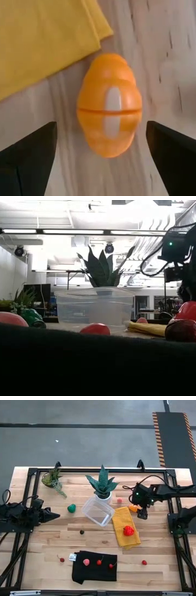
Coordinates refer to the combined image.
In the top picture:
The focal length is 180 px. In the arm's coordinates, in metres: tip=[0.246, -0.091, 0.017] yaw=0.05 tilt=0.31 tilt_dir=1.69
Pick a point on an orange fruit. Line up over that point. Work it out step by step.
Orange fruit: pixel (109, 103)
Going straight down, the gripper lands at: (104, 128)
Offset right in the picture ≈ 0.003 m
Offset up in the picture ≈ 0.015 m
Picture right, in the arm's axes = (cos(yaw), sin(yaw)) = (cos(0.05), sin(0.05)) = (0.999, 0.050)
Picture up, in the arm's axes = (-sin(yaw), cos(yaw)) = (-0.050, 0.999)
Move = offset right · picture right + offset up · picture up = 0.003 · (0.999, 0.050) + 0.015 · (-0.050, 0.999) = (0.002, 0.015) m
New position = tip + move = (0.246, -0.091) + (0.002, 0.015) = (0.248, -0.076) m
Distance to move = √(0.002² + 0.015²) = 0.015 m
Lined up before moving (within 0.02 m)? 0.015 < 0.02, so yes
